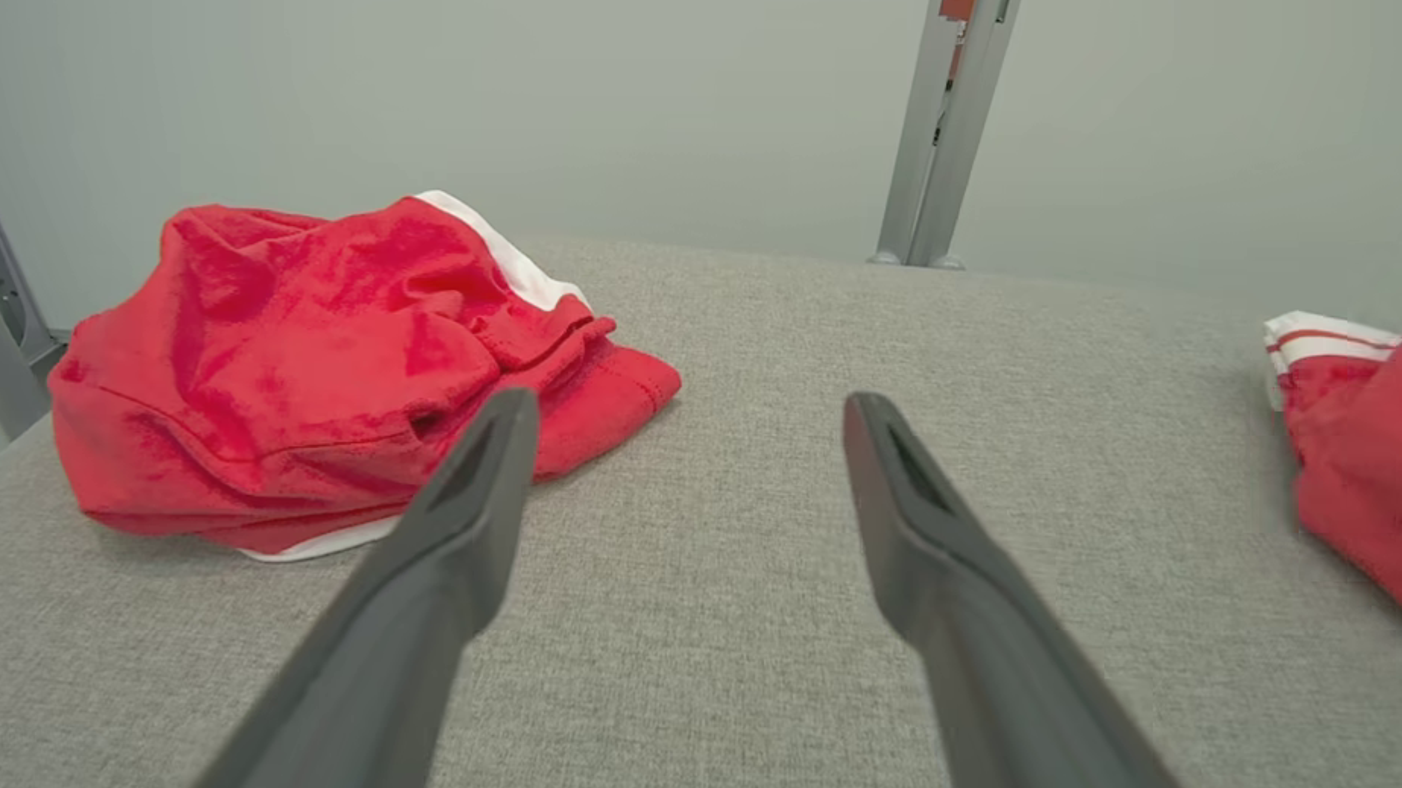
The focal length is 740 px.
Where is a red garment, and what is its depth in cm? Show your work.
Pixel: (333, 354)
Endpoints: (53, 396), (653, 356)
Size in pixels = √((653 - 53)² + (396 - 356)²) = 601 px
True size ≈ 19.7 cm
Distance from the camera = focal length · true size / size in pixels = 740 · 19.7 / 601 = 24.3 cm
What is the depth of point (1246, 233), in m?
0.714
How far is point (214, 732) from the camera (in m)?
0.188
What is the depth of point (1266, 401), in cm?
31.9
